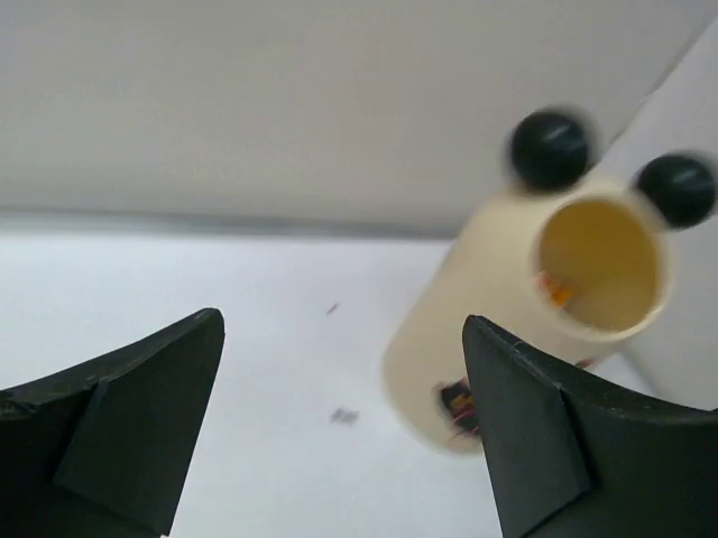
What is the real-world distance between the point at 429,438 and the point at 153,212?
1.674 feet

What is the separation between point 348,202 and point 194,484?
489mm

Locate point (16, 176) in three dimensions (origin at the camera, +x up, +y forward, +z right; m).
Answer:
(0.125, 0.563, -0.443)

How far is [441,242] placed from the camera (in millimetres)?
842

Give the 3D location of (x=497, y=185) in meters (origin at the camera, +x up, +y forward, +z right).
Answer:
(0.167, 0.839, 0.264)

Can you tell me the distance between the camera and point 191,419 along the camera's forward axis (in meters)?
0.124

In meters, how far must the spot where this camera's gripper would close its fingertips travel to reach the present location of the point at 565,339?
0.309

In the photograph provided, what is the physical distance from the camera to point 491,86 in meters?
0.668

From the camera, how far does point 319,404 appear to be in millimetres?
538

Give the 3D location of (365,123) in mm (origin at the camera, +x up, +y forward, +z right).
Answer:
(222, 653, 9)

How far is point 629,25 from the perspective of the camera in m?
0.652

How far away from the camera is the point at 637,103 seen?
775mm

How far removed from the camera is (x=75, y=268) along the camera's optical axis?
0.562m

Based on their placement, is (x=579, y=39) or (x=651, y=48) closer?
(x=579, y=39)

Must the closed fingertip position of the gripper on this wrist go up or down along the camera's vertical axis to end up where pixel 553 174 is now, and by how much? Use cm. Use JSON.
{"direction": "up", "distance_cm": 9.8}

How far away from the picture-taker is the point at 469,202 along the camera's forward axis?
0.853m

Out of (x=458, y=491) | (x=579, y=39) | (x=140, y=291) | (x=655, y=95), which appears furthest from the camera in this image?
(x=655, y=95)

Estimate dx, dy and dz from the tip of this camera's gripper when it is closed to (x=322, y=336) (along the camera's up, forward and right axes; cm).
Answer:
(-7.1, 45.7, -4.4)

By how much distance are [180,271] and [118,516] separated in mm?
561

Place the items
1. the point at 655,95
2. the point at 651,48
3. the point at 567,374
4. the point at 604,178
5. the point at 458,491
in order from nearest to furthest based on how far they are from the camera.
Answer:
the point at 567,374
the point at 604,178
the point at 458,491
the point at 651,48
the point at 655,95

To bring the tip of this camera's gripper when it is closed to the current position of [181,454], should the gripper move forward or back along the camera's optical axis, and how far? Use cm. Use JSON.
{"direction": "back", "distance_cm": 3.2}

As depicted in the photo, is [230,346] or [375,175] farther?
[375,175]

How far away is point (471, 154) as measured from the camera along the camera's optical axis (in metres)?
0.759

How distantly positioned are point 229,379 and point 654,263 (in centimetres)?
46.5

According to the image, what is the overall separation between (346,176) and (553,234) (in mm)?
357

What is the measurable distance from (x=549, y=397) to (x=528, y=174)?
32.1 centimetres

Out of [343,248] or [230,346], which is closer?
[230,346]
